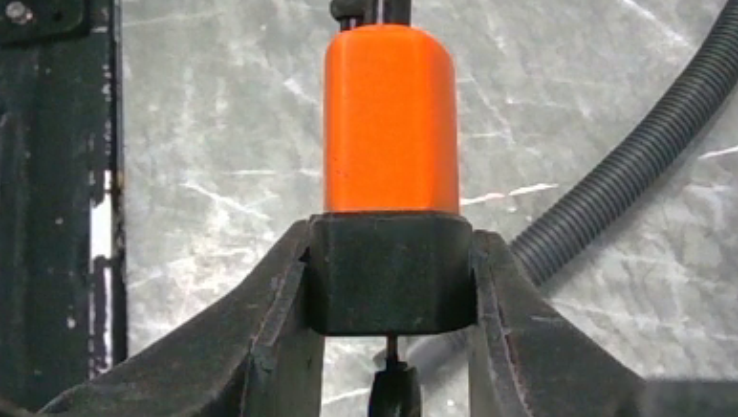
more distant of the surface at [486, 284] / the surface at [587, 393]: surface at [486, 284]
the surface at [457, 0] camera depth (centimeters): 45
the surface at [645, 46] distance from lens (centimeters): 42
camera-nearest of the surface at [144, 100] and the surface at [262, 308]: surface at [262, 308]
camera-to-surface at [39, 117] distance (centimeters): 46
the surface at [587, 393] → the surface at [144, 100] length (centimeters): 41
